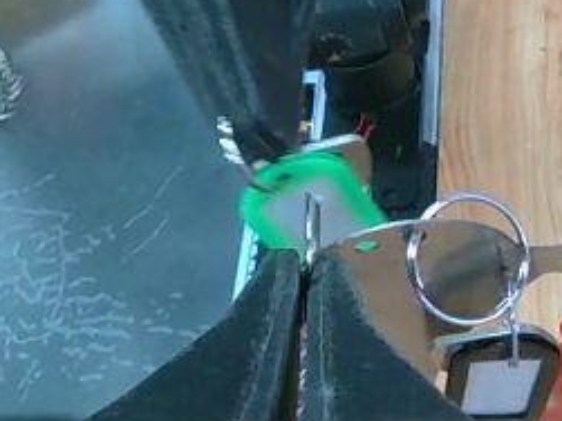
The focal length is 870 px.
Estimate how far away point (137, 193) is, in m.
0.634
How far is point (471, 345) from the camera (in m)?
0.160
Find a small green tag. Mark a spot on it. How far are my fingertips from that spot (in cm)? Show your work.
Where the fingertips would meet: pixel (306, 274), depth ≈ 14.9 cm
Small green tag: pixel (319, 175), depth ≈ 15.4 cm
Ahead = object depth - fingertip depth = 15.4 - 14.9 = 0.5 cm
Right of the fingertips ≈ 0.2 cm
Down from the fingertips ≈ -1.7 cm
Total distance = √(ahead² + right² + down²) = √(0.5² + 0.2² + (-1.7)²) = 1.8 cm
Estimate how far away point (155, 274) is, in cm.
59.4
